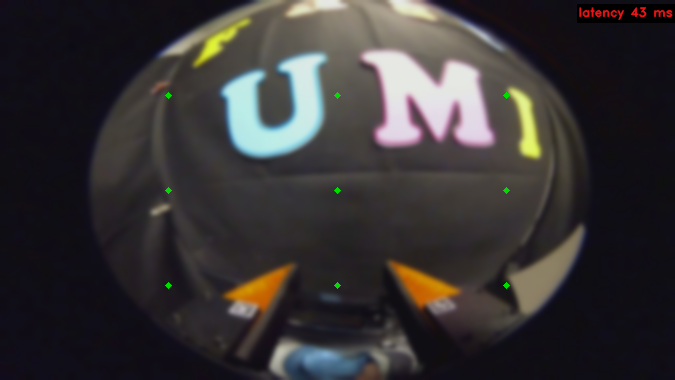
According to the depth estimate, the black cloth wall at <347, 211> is 468 mm from the camera.
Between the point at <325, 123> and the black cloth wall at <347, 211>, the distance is 272 mm.
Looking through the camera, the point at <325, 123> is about 399 mm away.
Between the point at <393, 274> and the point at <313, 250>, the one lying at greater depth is the point at <313, 250>.
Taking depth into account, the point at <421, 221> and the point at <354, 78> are 490 mm apart.
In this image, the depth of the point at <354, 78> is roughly 347 mm.
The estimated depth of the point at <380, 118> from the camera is 386 mm.
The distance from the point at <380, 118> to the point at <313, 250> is 476 mm.
